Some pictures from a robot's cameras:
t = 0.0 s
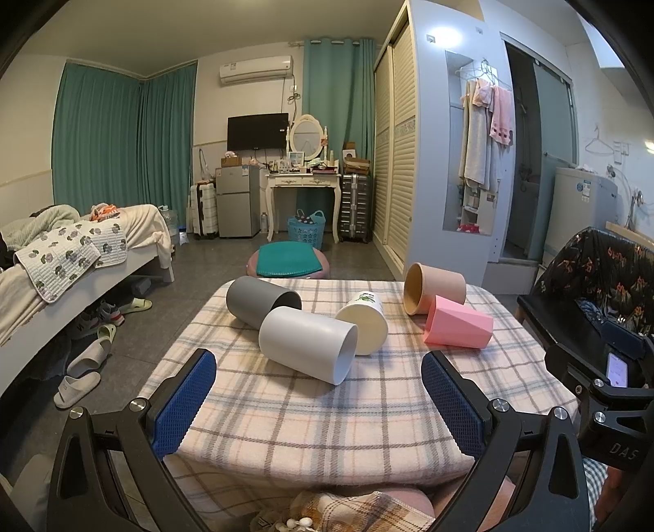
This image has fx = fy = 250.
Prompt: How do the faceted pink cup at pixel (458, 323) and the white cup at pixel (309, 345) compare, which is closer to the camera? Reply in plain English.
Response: Should be the white cup.

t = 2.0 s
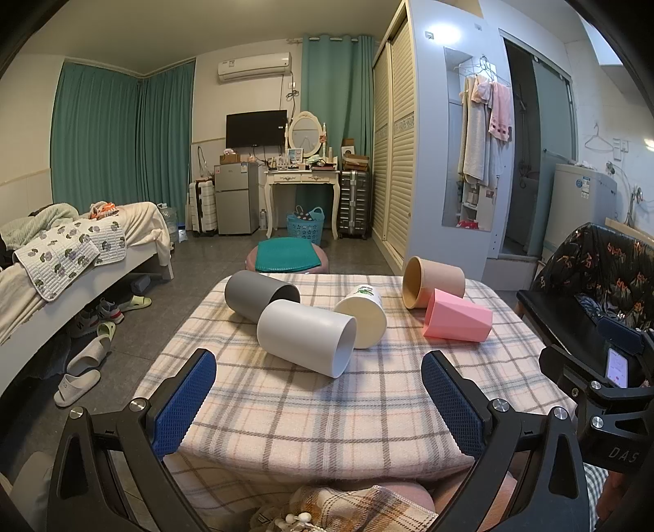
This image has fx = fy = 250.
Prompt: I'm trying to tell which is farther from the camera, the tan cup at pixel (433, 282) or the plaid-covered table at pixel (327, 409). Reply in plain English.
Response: The tan cup, it's more distant.

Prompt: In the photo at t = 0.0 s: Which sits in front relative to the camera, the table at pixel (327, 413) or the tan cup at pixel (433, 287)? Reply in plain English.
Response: That would be the table.

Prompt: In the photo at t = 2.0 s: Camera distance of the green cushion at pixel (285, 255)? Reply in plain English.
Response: Estimated at 76.5 cm.

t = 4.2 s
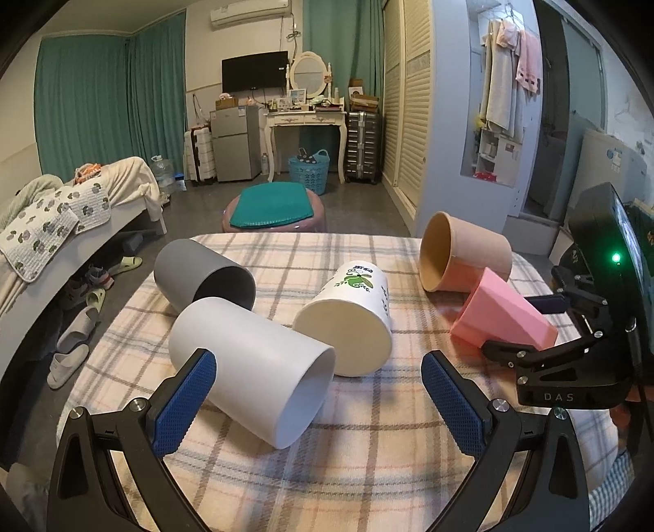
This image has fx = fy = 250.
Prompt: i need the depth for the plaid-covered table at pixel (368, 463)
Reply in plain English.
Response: Around 13.2 cm.

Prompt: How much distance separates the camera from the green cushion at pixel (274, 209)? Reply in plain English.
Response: Estimated at 57.0 cm.

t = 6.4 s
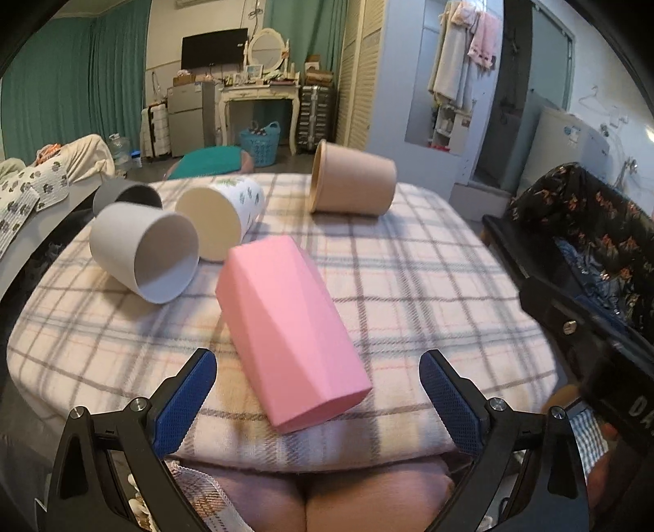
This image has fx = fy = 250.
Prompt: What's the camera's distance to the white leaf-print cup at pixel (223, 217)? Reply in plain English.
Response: About 19.2 cm from the camera.

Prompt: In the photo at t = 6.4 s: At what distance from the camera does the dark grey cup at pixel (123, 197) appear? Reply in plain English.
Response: That's 19.3 cm.

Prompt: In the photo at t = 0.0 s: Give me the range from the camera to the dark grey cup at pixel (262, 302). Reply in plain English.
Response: Roughly 32.8 cm.

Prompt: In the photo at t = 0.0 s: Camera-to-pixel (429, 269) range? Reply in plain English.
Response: About 37.6 cm from the camera.

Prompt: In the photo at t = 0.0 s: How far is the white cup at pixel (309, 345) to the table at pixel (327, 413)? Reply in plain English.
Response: About 7.6 cm.

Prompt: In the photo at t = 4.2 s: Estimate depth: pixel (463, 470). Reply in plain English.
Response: Estimated at 11.5 cm.

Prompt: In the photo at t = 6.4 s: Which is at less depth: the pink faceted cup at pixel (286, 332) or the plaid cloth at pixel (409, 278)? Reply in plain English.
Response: The pink faceted cup is in front.

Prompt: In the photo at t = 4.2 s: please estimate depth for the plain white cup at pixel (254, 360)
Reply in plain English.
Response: 12.3 cm, roughly.

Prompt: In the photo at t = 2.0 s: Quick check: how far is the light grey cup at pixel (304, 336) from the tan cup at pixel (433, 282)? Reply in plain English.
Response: approx 22.2 cm

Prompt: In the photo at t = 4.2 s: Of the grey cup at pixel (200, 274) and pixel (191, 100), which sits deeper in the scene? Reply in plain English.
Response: I think pixel (191, 100).

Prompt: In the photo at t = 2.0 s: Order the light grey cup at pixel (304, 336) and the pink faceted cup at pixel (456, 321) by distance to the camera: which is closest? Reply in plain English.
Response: The light grey cup is the nearer one.

